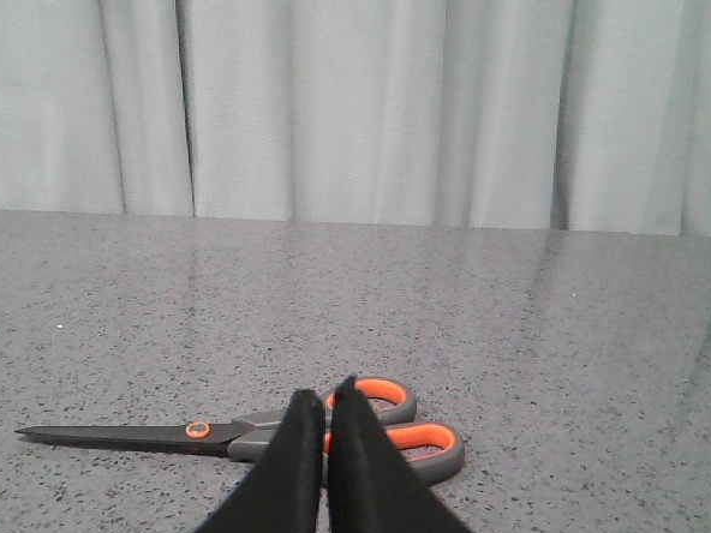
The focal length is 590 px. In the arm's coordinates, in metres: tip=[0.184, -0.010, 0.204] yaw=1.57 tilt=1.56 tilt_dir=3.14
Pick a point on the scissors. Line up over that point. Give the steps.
Scissors: at (256, 432)
Going straight down, the gripper lands: below the image
Offset right in the image ≈ -0.026 m
Offset up in the image ≈ 0.126 m
Image right, in the arm's axes = (cos(yaw), sin(yaw)) = (cos(1.57), sin(1.57)) = (0.001, 1.000)
Image up, in the arm's axes = (-sin(yaw), cos(yaw)) = (-1.000, 0.001)
Move = offset right × image right + offset up × image up = -0.026 × (0.001, 1.000) + 0.126 × (-1.000, 0.001) = (-0.126, -0.026) m
Goal = tip + move = (0.184, -0.010) + (-0.126, -0.026) = (0.058, -0.036) m
Length of the move = √((-0.126)² + (-0.026)²) = 0.129 m
Already lined up (within 0.02 m)? 0.129 ≥ 0.02, so no
